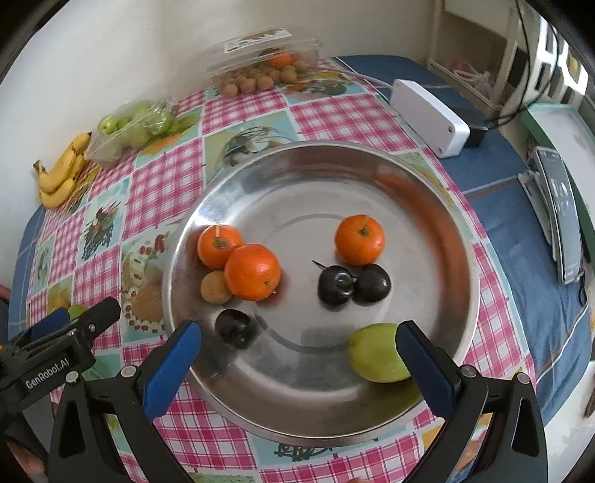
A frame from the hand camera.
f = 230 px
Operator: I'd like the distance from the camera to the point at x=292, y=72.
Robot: 11.7 inches
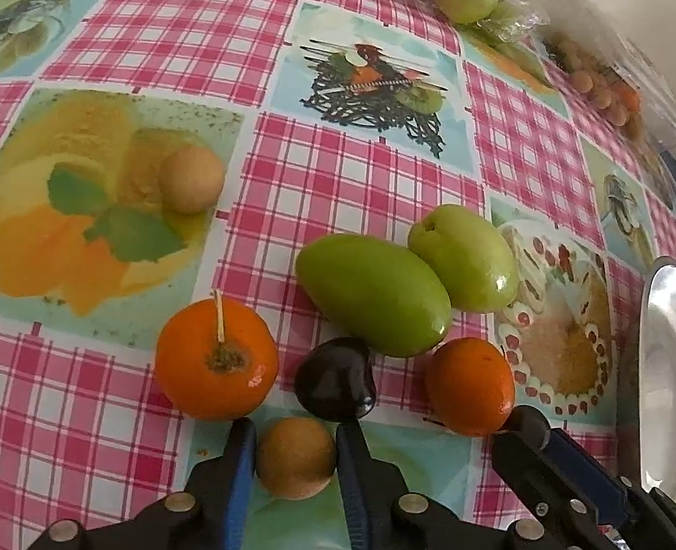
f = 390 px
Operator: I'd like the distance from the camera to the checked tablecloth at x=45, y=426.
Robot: 3.8 inches
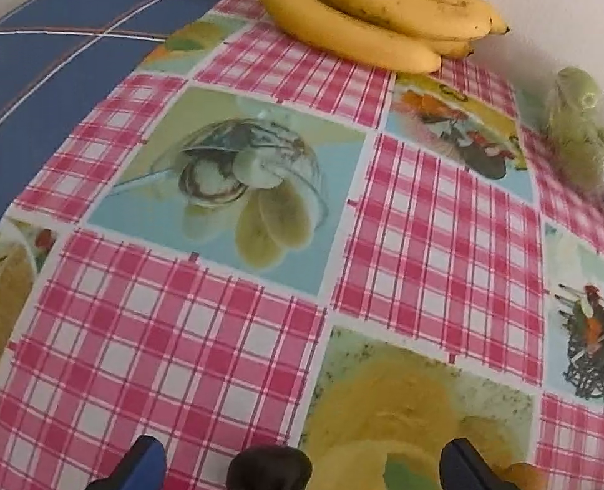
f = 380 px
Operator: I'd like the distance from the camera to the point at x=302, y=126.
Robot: 8.6 inches
